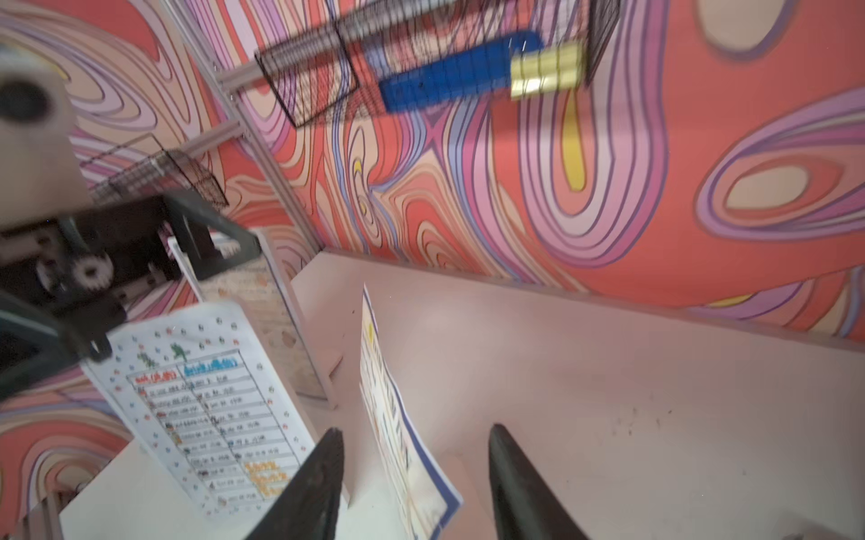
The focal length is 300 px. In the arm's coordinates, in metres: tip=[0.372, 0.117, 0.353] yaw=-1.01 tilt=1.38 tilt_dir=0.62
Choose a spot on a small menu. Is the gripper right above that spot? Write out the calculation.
Small menu: pixel (196, 392)
Spot straight below the gripper: (440, 481)
Gap right in the image ~ -0.308 m
Gap up in the image ~ 0.150 m
Image right, in the arm's axes = (cos(yaw), sin(yaw)) = (cos(-1.01), sin(-1.01)) = (0.532, -0.847)
Image up, in the arm's axes = (-sin(yaw), cos(yaw)) = (0.847, 0.532)
Move = gap right * image right + gap up * image up = -0.308 * (0.532, -0.847) + 0.150 * (0.847, 0.532) = (-0.037, 0.341) m
Target = tip + move = (0.372, 0.117) + (-0.037, 0.341) = (0.335, 0.458) m
Distance to move = sqrt((-0.037)**2 + 0.341**2) = 0.343 m
Lined up (within 0.02 m)? 0.343 >= 0.02, so no
